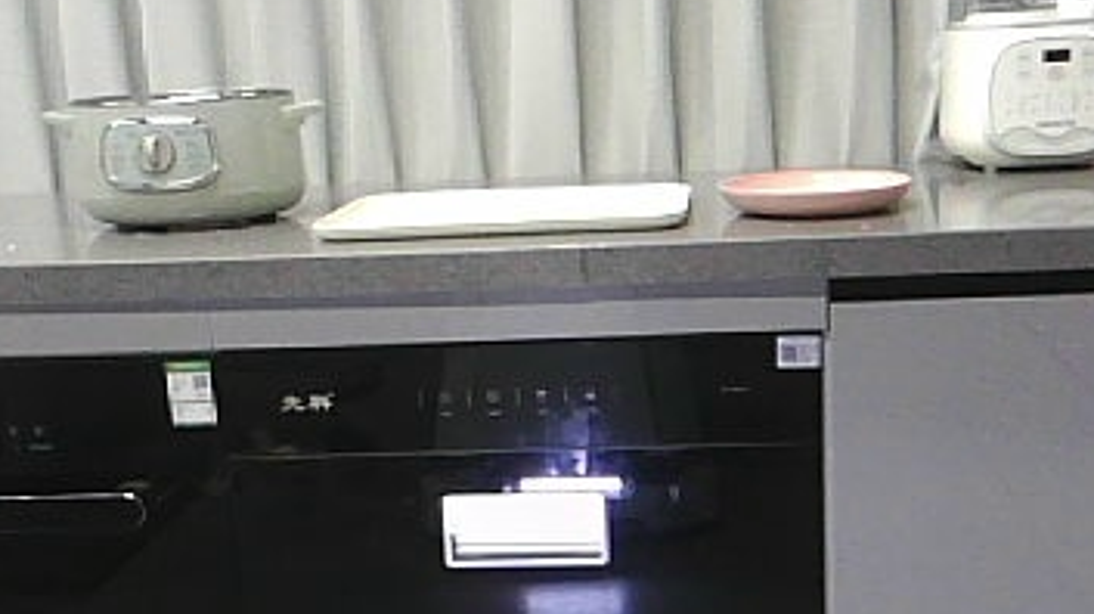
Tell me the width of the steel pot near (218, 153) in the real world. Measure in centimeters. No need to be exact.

13 cm.

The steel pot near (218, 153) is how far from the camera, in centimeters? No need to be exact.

160 cm.

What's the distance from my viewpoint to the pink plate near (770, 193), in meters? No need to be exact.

1.51 m.

